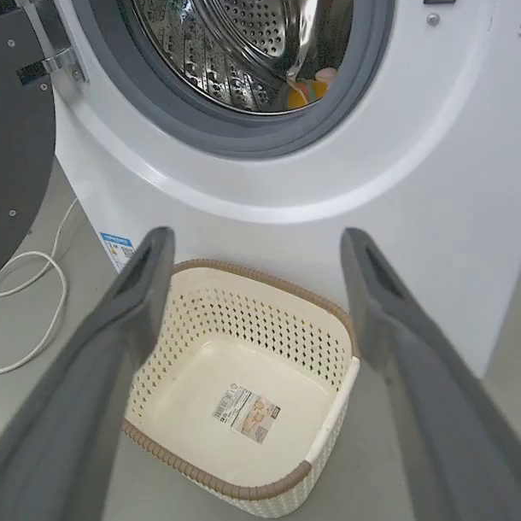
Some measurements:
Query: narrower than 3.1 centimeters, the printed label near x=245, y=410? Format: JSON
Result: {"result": false}
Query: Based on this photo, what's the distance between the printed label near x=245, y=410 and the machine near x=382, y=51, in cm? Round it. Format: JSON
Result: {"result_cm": 47}
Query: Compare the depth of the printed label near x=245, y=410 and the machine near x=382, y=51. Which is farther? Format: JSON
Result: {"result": "printed label"}
